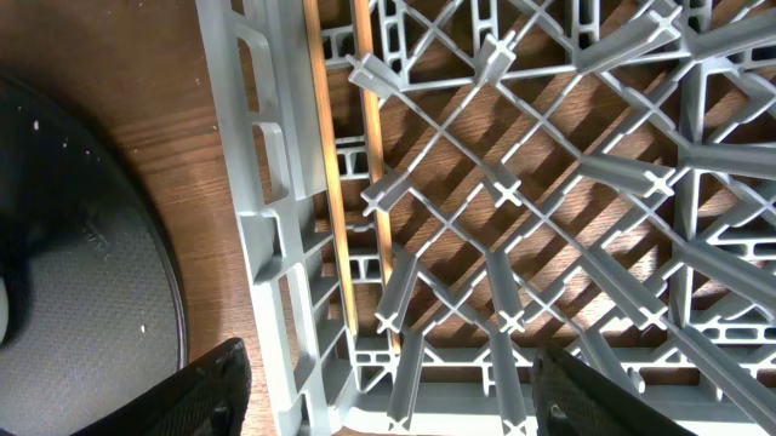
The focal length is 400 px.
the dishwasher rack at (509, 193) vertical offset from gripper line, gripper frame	up 1.8 cm
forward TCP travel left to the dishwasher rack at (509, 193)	6.7 cm
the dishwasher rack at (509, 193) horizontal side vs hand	right
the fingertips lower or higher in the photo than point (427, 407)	higher
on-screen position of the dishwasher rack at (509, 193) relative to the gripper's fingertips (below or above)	above
